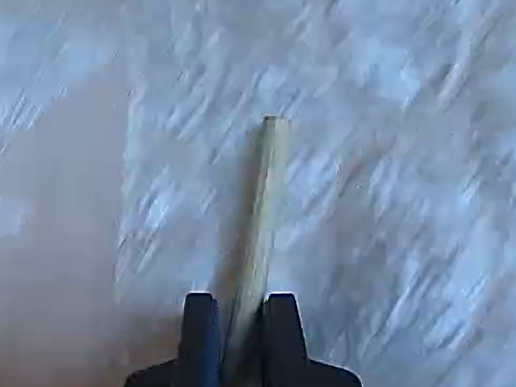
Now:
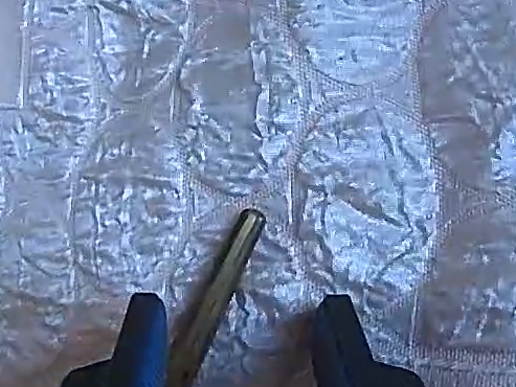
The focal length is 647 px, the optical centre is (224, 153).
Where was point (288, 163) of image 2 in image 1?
out of view
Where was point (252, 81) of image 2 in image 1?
out of view
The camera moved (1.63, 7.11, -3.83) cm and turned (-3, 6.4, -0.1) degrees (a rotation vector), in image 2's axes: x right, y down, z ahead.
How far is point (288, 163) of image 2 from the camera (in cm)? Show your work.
Match in image 1: out of view, so can't triangulate
Estimated depth: about 13.6 cm
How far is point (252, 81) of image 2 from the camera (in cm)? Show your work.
Match in image 1: out of view, so can't triangulate
Estimated depth: about 14.4 cm
